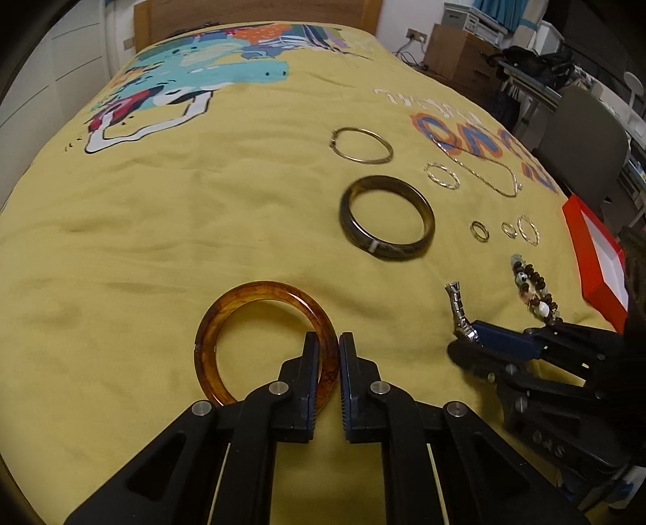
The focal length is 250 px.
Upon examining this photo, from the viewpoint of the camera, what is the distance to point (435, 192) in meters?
0.206

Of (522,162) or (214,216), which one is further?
(522,162)

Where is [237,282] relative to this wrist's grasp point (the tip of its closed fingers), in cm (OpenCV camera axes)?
(-5.3, -3.1, 0.9)

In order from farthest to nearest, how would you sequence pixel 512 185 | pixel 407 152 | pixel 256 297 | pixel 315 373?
pixel 512 185
pixel 407 152
pixel 256 297
pixel 315 373

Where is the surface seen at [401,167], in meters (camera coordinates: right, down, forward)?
(0.071, -0.105, 0.219)

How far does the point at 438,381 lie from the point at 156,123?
0.421 m

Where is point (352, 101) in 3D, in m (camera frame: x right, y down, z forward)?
(0.036, -0.257, 0.302)

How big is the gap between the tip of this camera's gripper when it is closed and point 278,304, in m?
0.034

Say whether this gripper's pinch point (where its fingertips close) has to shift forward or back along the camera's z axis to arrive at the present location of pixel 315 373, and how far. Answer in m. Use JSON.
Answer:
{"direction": "back", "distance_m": 0.043}

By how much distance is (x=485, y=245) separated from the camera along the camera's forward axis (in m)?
0.183

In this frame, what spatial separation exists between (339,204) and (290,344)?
107 mm

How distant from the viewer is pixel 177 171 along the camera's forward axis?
0.596ft

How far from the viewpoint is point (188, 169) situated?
0.602 ft

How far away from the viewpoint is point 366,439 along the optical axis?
6.3 cm

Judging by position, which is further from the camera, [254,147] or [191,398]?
[254,147]

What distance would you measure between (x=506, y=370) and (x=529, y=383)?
1.6 cm

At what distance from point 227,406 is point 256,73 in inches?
21.99

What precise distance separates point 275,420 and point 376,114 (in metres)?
0.353

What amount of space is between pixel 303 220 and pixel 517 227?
0.229m

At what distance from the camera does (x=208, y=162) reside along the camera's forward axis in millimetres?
191

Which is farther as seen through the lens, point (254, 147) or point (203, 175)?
point (254, 147)

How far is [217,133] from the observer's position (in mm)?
218

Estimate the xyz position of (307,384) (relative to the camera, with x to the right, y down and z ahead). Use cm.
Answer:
(-0.7, 3.7, 8.0)

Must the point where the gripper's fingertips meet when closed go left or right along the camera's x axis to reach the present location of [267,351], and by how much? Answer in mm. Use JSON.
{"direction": "left", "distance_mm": 32}

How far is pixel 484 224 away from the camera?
19.9 centimetres

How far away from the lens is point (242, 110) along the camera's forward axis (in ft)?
0.822

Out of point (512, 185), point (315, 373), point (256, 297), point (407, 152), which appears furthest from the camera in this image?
point (512, 185)
